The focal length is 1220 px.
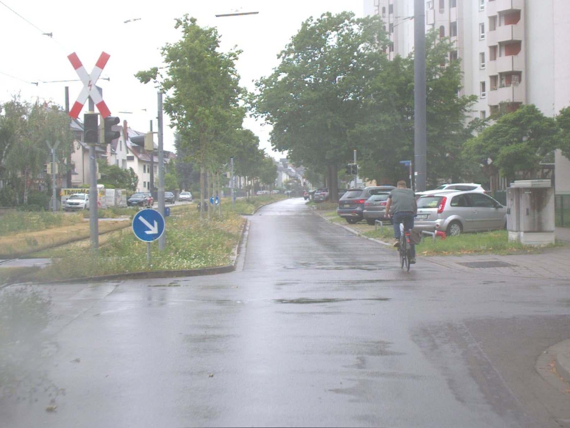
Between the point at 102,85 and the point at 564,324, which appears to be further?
the point at 102,85

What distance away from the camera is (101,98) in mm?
22759

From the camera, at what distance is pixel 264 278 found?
2126 centimetres

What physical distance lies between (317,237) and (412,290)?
414 cm

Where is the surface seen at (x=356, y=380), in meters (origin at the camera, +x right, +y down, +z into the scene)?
(0.57, 1.34, 9.88)

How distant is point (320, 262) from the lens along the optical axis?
73.2 ft

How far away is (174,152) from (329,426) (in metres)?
19.3

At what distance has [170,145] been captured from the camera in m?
26.8

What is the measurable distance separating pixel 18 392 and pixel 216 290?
13.7 metres

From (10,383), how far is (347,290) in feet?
34.5

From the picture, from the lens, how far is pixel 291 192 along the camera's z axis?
872 inches

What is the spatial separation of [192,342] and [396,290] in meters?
4.94

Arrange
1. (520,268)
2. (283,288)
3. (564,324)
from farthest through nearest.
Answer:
(520,268)
(283,288)
(564,324)

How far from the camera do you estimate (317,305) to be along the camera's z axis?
1613cm

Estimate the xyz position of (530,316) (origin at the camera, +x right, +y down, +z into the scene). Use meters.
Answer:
(2.99, 1.24, 14.88)

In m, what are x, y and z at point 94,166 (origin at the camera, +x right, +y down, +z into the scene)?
(-3.47, -0.86, 22.15)

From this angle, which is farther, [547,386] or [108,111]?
[108,111]

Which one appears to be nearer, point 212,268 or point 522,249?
point 212,268

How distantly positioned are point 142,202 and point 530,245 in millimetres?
11650

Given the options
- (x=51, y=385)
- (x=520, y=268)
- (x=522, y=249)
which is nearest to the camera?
(x=51, y=385)

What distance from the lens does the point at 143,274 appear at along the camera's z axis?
69.9 ft

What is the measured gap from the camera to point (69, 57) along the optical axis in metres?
22.3

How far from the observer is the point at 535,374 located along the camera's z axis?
10.5m
